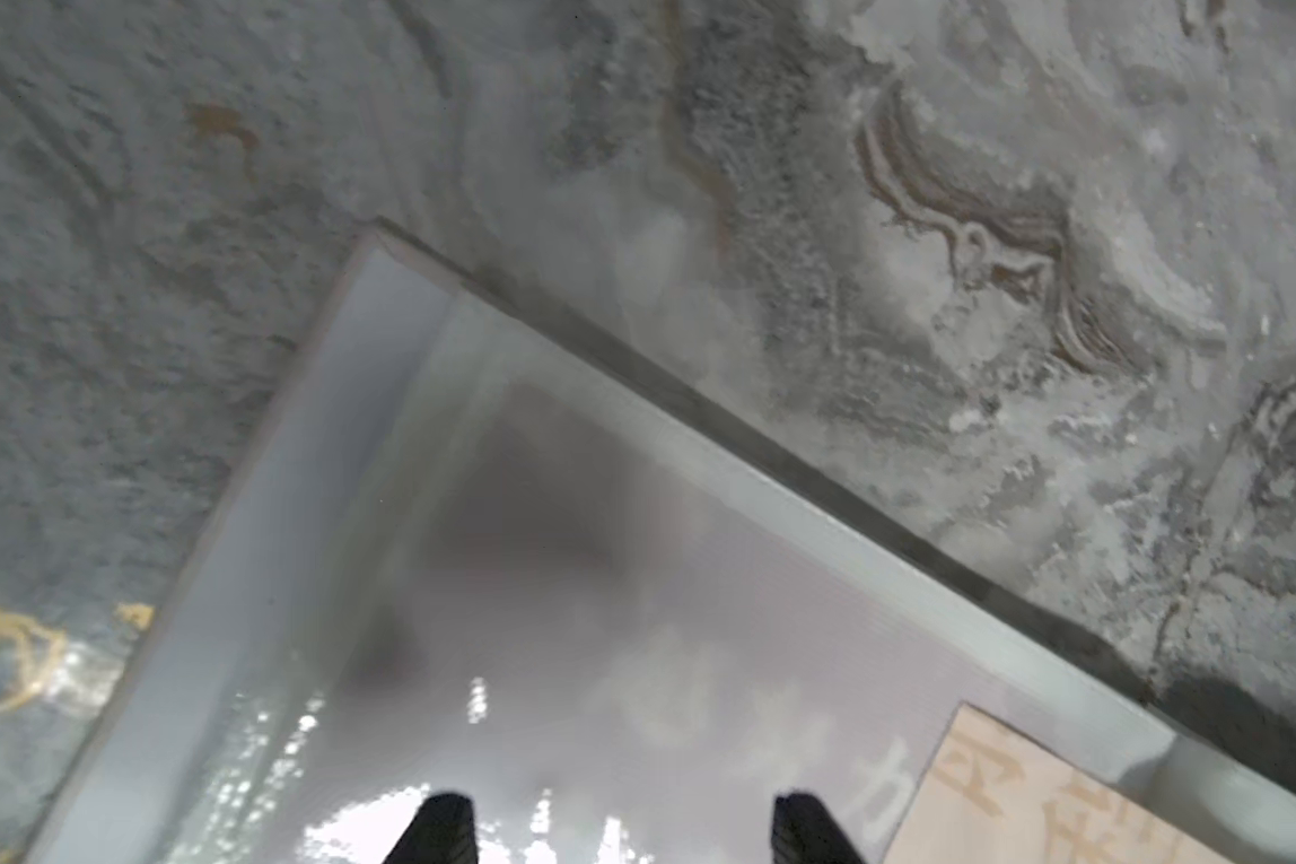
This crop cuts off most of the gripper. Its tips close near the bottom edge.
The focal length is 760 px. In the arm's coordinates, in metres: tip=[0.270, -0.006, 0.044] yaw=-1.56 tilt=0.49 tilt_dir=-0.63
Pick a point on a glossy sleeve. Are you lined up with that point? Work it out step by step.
Glossy sleeve: pixel (559, 594)
Spot straight below the gripper: (577, 735)
Error right in the image ≈ -0.003 m
Error up in the image ≈ 0.022 m
Image right, in the arm's axes = (cos(yaw), sin(yaw)) = (cos(-1.56), sin(-1.56)) = (0.011, -1.000)
Image up, in the arm's axes = (-sin(yaw), cos(yaw)) = (1.000, 0.011)
Move = error right × image right + error up × image up = -0.003 × (0.011, -1.000) + 0.022 × (1.000, 0.011) = (0.022, 0.003) m
Target = tip + move = (0.270, -0.006) + (0.022, 0.003) = (0.292, -0.003) m
Length of the move = √(0.022² + 0.003²) = 0.022 m
Lined up (within 0.02 m)? 0.022 ≥ 0.02, so no
